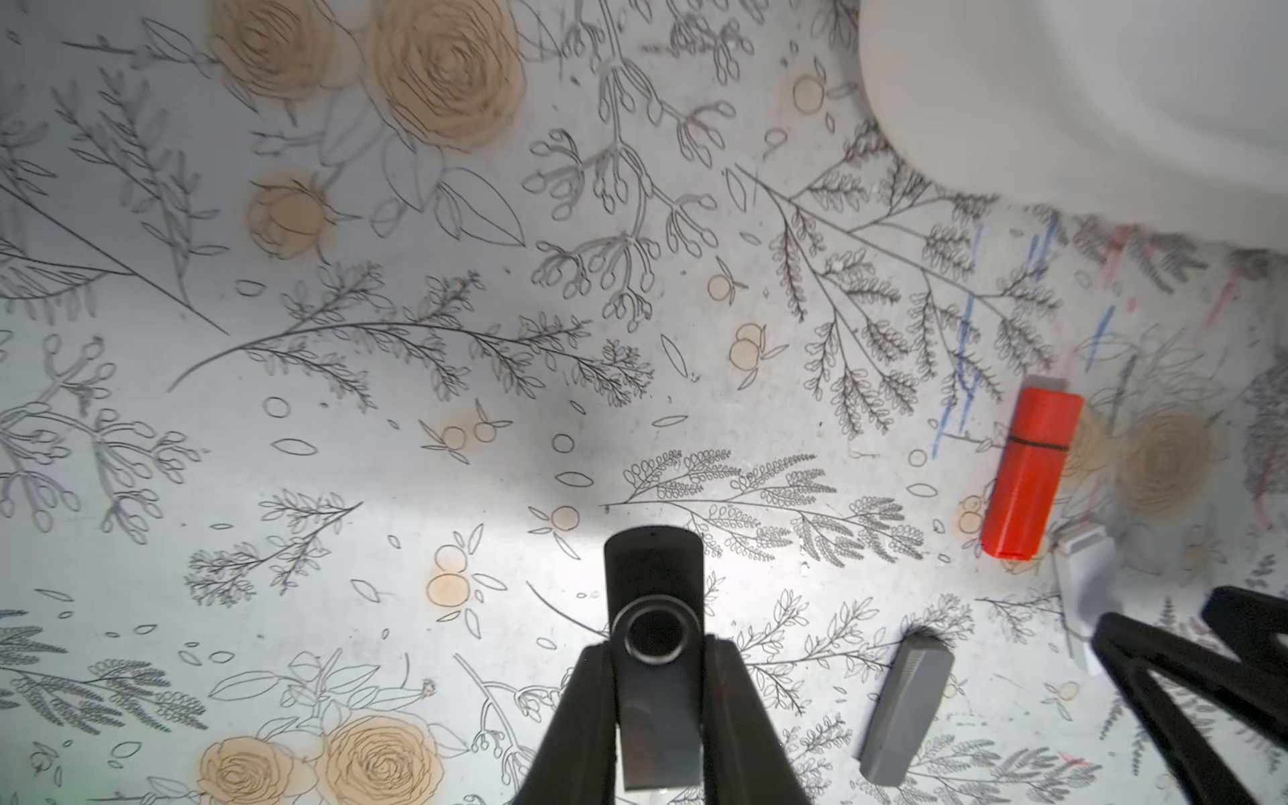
How far from the camera would you say the red drive is? [cm] Reply in plain English.
Around 14.5 centimeters.

What size is the red drive along its longest edge? [cm] Reply in plain English.
Around 5.5 centimeters long.

